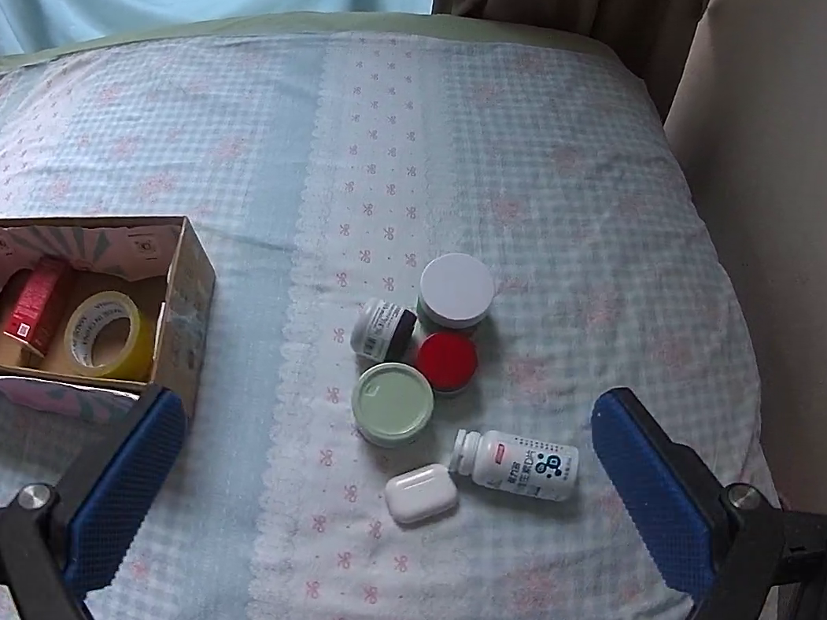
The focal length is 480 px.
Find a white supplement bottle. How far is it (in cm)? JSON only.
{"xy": [503, 462], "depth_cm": 35.5}
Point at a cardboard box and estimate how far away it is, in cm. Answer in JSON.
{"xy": [154, 260], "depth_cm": 46.6}
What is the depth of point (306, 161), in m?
0.588
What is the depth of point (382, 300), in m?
0.440
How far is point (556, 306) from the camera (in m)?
0.476
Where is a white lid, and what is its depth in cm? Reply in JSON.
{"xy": [455, 284], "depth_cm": 43.8}
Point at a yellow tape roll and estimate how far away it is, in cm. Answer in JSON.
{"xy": [101, 309], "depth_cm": 44.7}
